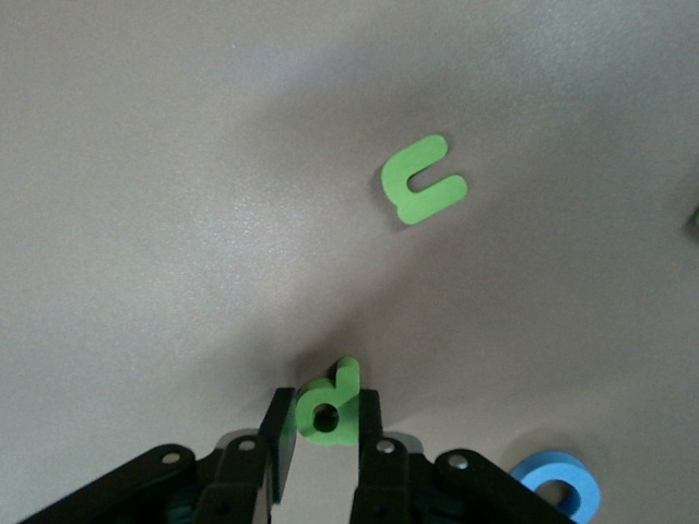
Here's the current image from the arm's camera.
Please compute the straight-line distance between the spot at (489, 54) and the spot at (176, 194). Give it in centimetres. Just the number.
11.4
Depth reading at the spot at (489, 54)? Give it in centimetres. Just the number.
13.4
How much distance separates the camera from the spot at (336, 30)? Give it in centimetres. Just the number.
13.4
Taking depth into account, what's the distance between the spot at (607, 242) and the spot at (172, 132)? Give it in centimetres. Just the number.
15.4
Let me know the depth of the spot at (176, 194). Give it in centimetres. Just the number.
14.7
